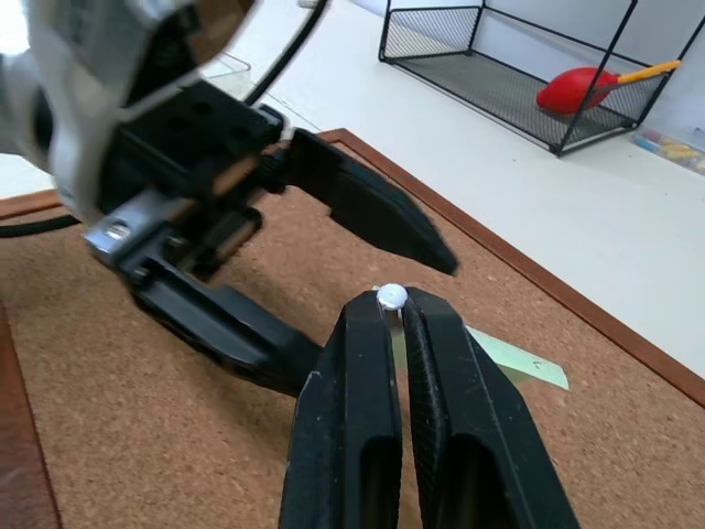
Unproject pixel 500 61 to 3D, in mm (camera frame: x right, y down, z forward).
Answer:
(193, -257, 542)

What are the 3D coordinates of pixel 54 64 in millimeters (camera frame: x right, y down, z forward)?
(-75, -51, 110)

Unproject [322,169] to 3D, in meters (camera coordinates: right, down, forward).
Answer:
(-0.010, -0.036, 0.165)

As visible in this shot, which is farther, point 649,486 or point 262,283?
point 262,283

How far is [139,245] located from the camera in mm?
118

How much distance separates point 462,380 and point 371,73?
48.1 cm

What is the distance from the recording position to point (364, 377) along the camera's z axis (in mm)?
66

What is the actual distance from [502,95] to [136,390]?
460mm

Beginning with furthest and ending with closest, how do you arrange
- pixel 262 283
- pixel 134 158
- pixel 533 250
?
pixel 533 250 > pixel 262 283 > pixel 134 158

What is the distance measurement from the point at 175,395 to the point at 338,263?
11.6cm

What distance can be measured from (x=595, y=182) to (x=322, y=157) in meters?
0.33

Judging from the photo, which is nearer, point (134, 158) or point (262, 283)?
point (134, 158)

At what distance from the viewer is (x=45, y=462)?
15.8 cm

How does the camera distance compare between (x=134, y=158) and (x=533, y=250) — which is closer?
(x=134, y=158)

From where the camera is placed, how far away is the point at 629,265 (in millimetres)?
300

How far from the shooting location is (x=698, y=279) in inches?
11.79

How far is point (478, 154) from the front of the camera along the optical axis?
0.40m

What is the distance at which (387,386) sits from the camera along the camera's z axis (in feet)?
0.21

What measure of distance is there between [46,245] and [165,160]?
16.2 centimetres

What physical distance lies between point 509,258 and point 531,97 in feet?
0.93

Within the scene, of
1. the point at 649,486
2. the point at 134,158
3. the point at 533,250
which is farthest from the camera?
the point at 533,250

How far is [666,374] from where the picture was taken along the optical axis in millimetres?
229

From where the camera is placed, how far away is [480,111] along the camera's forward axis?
0.46m
